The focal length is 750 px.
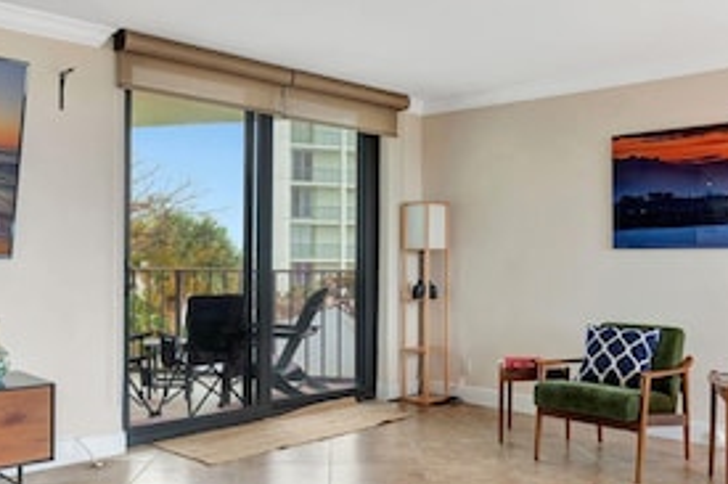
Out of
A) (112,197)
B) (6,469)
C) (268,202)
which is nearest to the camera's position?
(6,469)

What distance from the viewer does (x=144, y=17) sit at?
387 cm

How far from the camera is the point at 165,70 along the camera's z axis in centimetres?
425

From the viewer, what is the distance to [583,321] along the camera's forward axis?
5.12 meters

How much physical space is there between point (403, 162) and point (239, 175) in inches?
60.5

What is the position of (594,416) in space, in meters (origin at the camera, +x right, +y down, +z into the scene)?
(1.18, 0.91, 3.93)

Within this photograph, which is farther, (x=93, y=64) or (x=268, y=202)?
(x=268, y=202)

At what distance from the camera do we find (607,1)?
12.3ft

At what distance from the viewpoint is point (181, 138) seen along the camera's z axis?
4550mm

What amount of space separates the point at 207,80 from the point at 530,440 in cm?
290

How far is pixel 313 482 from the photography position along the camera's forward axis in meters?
3.62

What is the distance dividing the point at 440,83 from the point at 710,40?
173cm

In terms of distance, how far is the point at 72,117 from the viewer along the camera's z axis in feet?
13.0

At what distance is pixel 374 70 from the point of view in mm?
5034

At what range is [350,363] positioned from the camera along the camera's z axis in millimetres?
5770

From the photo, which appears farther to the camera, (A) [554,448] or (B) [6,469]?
(A) [554,448]

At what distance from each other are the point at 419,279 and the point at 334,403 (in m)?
1.18

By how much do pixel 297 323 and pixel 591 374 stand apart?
203 centimetres

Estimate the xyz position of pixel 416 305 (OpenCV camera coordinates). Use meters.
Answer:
(0.40, 0.51, 5.93)

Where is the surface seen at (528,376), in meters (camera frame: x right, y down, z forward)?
(0.95, 0.80, 4.46)

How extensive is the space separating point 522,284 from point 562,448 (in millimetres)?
1378

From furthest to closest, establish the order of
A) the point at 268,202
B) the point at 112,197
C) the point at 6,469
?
1. the point at 268,202
2. the point at 112,197
3. the point at 6,469
